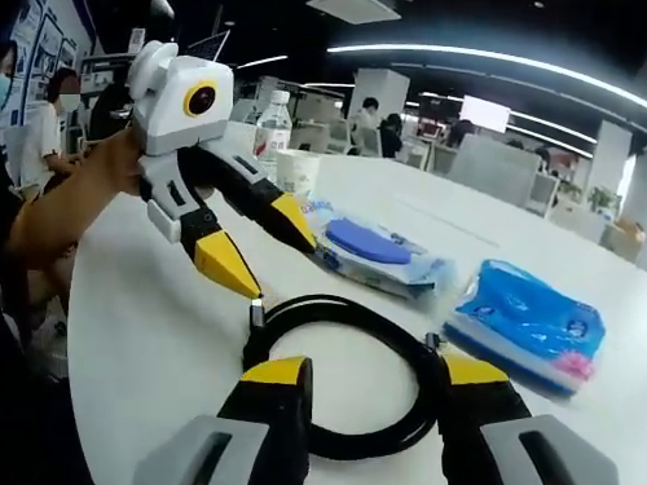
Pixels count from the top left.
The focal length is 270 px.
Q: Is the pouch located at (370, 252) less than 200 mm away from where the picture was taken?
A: no
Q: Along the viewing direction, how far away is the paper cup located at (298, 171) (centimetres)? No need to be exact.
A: ~38 cm
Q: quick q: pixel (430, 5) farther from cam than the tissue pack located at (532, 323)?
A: yes
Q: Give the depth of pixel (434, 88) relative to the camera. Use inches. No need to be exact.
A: ~170 in
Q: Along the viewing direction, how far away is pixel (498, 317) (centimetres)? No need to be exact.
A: ~18 cm
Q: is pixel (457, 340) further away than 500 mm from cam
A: no
